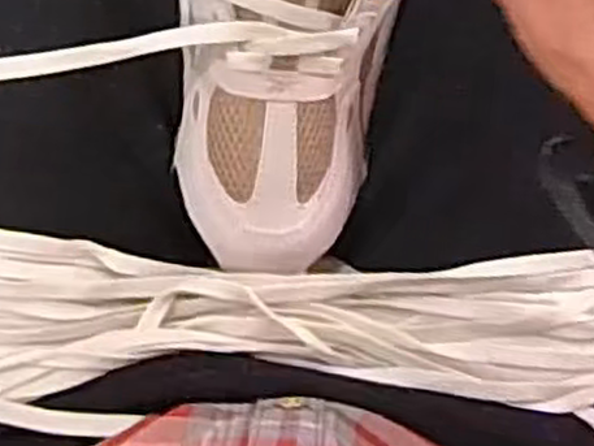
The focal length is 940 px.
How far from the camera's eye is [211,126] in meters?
0.384

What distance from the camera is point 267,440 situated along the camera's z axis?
1.041ft

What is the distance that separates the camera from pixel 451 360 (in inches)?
15.74

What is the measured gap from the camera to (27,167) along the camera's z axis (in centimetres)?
48.1

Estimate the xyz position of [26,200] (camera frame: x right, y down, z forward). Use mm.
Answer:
(-139, -12, 487)

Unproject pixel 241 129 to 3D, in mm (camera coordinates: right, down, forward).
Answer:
(-22, -38, 377)

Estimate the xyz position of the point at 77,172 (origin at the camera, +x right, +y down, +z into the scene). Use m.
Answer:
(-0.115, -0.027, 0.495)

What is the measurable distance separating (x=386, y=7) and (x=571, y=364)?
0.563ft

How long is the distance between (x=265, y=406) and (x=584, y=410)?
148 millimetres

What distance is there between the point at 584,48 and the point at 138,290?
0.699 feet

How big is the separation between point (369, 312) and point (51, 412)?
0.440 feet

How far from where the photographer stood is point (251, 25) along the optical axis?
14.26 inches

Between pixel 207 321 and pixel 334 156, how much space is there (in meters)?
0.087

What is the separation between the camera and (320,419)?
0.339 m

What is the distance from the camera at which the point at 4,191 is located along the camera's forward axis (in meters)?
0.477

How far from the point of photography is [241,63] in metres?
0.367

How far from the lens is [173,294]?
39.3 cm
